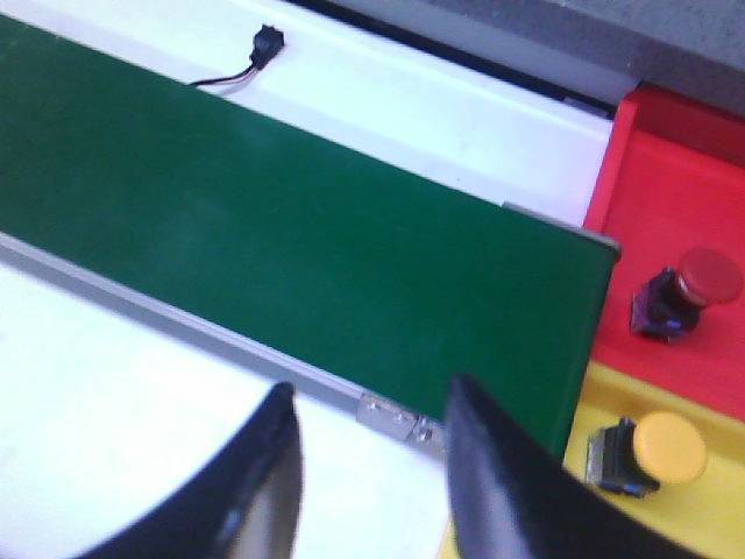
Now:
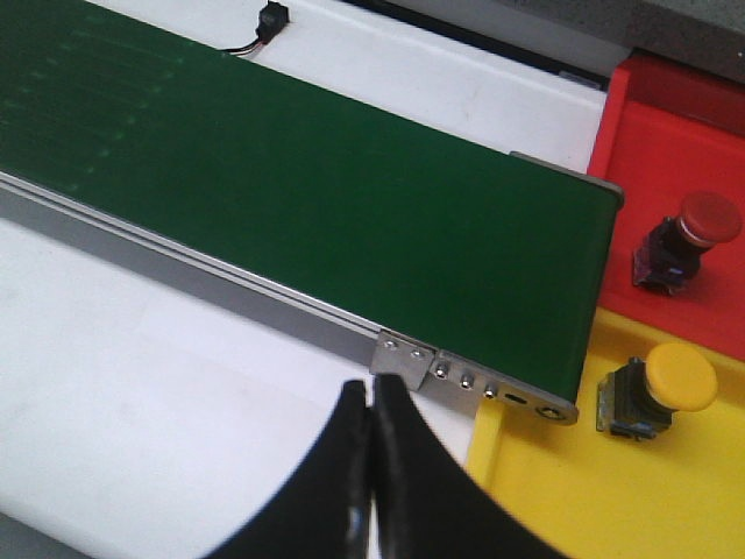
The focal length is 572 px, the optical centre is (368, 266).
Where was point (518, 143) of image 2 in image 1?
[515, 178]
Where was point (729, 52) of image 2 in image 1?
[740, 92]
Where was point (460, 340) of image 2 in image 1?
[445, 406]
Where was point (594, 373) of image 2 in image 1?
[585, 423]
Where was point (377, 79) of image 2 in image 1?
[375, 107]
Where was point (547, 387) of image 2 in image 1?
hidden
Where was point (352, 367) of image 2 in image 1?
[339, 417]
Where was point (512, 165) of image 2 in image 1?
[505, 220]
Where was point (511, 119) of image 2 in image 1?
[512, 151]
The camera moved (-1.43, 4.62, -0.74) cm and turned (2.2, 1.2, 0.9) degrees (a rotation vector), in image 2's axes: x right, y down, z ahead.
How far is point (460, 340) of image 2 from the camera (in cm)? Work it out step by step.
Same point in image 1: (445, 406)
Lens distortion: small
Corrected for the turn = (445, 406) rotated by (-2.2, -1.2, -0.9) degrees = (436, 428)
Parallax in y = 428 - 340 = 88 px
Pixels from centre = 428 - 266 = 162 px
Depth = (focal length * move down - pixels from centre * move ahead) / parallax = (572 * 4.62 - 162 * (-0.74)) / 88 = (2642.64 - (-119.88)) / 88 = 2762.52 / 88 = 31.4 cm
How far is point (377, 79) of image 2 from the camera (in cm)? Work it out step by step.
Same point in image 1: (375, 107)
Lens distortion: small
Corrected for the turn = (375, 107) rotated by (-2.2, -1.2, -0.9) degrees = (361, 130)
Parallax in y = 130 - 79 = 51 px
Pixels from centre = 130 - 266 = -136 px
Depth = (focal length * move down - pixels from centre * move ahead) / parallax = (572 * 4.62 - (-136) * (-0.74)) / 51 = (2642.64 - 100.64) / 51 = 2542 / 51 = 49.8 cm
